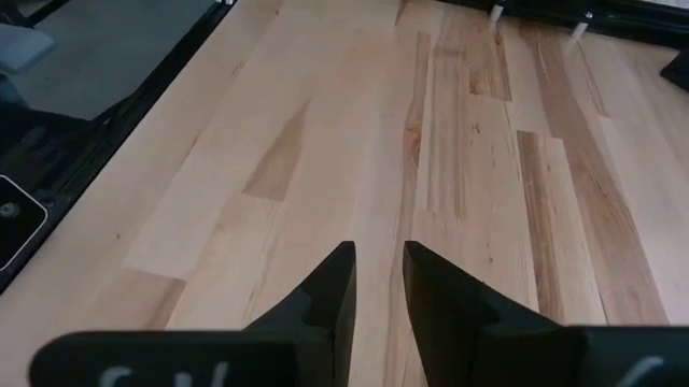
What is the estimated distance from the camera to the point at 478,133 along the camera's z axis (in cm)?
30.9

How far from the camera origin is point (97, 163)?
25.0 cm

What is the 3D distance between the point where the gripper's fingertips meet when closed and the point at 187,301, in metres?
0.15

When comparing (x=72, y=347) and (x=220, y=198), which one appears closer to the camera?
(x=72, y=347)

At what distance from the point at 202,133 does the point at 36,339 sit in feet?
0.54

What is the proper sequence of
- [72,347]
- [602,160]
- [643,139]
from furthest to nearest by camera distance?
[643,139] > [602,160] > [72,347]

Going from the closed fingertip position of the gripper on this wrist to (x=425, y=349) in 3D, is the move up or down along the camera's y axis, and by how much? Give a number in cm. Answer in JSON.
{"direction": "down", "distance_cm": 1.9}

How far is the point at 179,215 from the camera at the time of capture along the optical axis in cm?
23.4

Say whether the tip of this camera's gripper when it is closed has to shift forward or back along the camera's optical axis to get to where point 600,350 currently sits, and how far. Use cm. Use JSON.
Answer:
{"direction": "back", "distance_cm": 7.4}

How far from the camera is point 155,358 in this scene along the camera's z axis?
0.04m

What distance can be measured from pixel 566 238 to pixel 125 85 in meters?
0.38

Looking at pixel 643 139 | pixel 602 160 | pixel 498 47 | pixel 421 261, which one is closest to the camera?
pixel 421 261

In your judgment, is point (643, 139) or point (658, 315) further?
point (643, 139)

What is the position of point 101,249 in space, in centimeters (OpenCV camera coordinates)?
(-15.6, 3.5, 21.5)

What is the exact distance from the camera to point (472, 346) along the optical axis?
59 mm

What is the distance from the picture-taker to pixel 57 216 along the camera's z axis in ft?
0.73

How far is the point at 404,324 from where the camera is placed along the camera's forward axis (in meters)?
0.21

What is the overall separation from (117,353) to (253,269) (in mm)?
190

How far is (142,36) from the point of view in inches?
13.47

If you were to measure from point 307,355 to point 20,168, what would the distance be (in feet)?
0.99

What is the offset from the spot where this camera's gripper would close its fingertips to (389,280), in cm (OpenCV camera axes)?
(1.2, 3.7, 11.3)

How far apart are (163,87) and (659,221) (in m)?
0.42

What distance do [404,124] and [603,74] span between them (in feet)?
0.84

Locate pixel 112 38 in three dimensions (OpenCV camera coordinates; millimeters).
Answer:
(-235, -152, 337)

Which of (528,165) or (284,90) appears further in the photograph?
(284,90)

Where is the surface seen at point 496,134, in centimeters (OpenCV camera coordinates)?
(12.8, -5.2, 31.1)

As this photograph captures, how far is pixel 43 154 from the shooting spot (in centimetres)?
24.8
